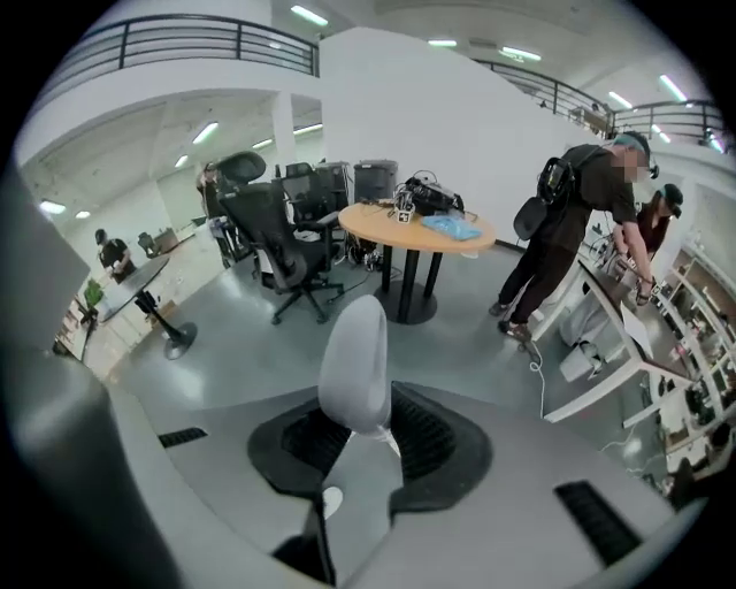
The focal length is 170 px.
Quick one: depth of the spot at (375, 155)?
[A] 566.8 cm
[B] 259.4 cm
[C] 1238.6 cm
B
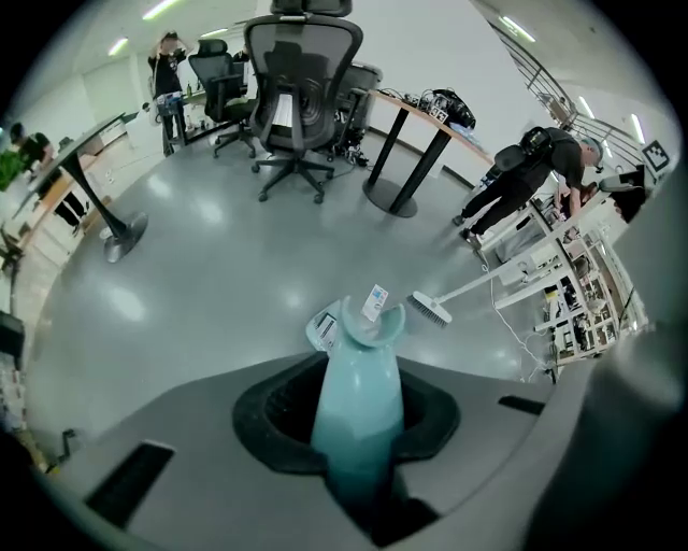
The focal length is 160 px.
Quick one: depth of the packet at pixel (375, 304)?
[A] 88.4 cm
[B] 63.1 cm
A
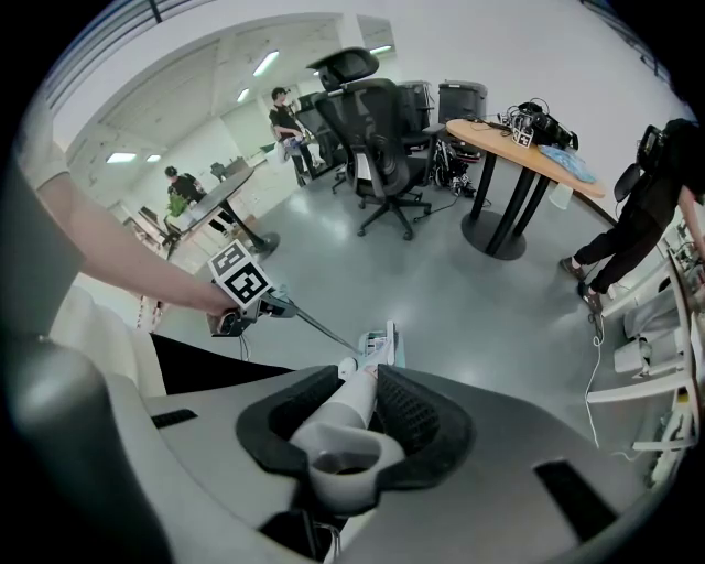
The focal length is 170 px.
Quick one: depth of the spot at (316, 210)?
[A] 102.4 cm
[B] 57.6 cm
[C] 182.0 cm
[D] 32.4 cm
C
